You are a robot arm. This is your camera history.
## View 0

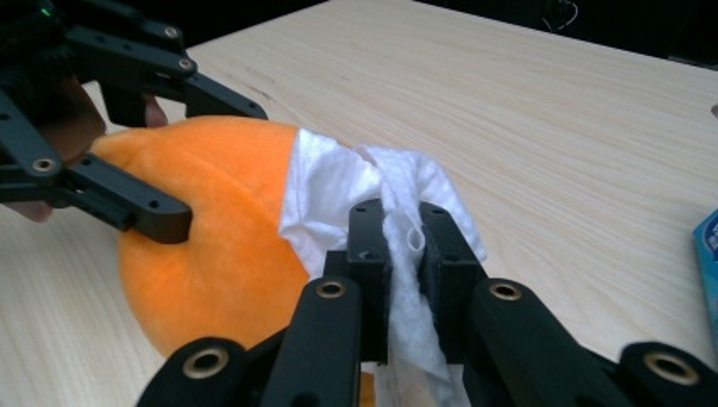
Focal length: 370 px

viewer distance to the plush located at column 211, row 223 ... 0.109 m.
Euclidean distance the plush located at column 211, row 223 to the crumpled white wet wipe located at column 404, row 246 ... 0.058 m.
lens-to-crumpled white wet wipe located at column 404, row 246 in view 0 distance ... 0.092 m.
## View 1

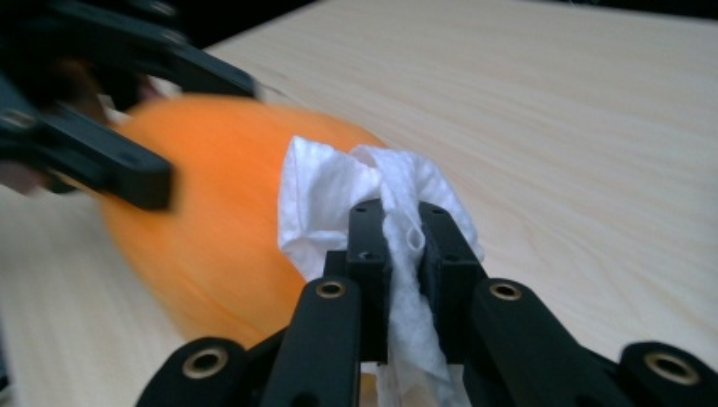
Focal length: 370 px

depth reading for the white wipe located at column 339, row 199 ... 0.106 m.
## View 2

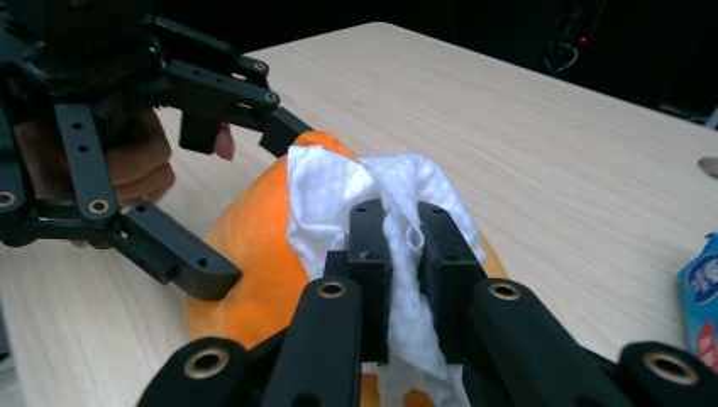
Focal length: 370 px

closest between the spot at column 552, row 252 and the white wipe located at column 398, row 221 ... The white wipe located at column 398, row 221.
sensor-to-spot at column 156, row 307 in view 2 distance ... 0.224 m.
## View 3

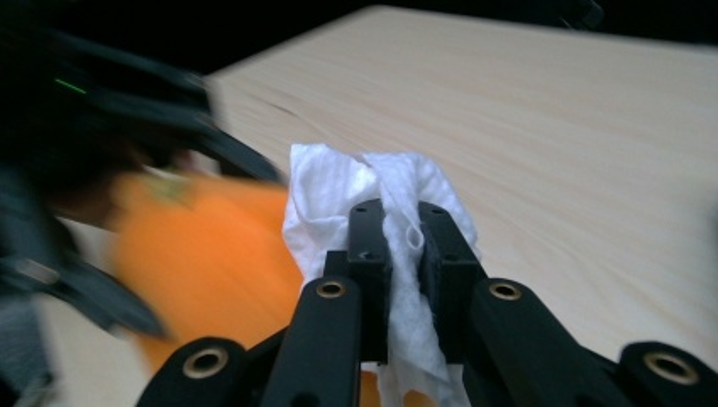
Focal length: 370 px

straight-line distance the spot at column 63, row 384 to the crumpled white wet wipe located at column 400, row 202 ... 0.231 m.
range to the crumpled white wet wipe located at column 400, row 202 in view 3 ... 0.100 m.
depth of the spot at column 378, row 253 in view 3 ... 0.077 m.
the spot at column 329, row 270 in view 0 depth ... 0.083 m.
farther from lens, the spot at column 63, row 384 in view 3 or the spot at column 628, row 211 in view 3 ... The spot at column 628, row 211 in view 3.
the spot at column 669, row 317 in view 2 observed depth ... 0.224 m.
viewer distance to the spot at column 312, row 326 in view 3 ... 0.060 m.
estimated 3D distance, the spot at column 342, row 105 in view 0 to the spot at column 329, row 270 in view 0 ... 0.302 m.
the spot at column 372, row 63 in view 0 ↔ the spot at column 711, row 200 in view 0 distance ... 0.330 m.
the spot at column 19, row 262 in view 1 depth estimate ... 0.253 m.
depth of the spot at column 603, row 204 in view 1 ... 0.219 m.
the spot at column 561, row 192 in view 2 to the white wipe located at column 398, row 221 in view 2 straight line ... 0.272 m.
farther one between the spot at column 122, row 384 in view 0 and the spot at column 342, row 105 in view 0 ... The spot at column 342, row 105 in view 0.
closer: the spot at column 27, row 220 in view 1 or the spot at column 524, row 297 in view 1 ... The spot at column 524, row 297 in view 1.
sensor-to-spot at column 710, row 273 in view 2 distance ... 0.206 m.
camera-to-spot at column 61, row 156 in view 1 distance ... 0.112 m.
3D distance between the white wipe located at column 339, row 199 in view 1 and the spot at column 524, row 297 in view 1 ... 0.056 m.
